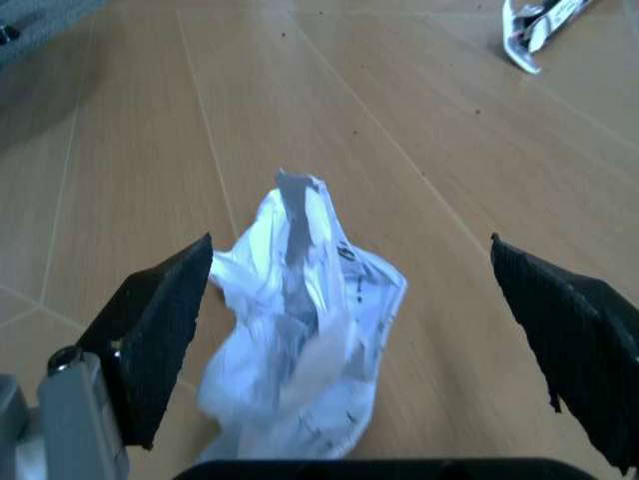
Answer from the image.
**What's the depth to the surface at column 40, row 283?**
In camera coordinates, the surface at column 40, row 283 has a depth of 25.8 cm.

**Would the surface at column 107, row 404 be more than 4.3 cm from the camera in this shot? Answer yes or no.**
Yes.

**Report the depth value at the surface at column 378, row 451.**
The range from the camera to the surface at column 378, row 451 is 16.7 cm.

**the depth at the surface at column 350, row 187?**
The surface at column 350, row 187 lies at roughly 26.9 cm from the camera.

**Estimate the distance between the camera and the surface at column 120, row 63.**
The image puts the surface at column 120, row 63 at a depth of 46.4 cm.

